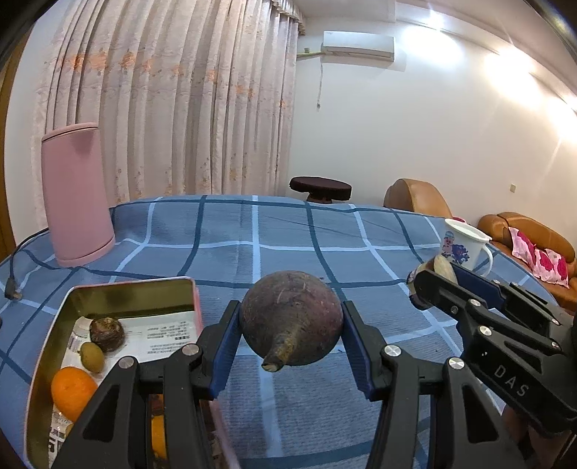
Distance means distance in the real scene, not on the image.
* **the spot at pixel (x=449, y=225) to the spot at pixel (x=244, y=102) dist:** 1.7 m
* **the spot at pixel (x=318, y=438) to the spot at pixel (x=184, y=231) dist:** 0.4 m
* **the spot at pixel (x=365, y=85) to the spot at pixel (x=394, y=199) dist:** 1.4 m
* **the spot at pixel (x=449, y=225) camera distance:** 0.3 m
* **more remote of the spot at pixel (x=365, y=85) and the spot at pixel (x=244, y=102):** the spot at pixel (x=365, y=85)
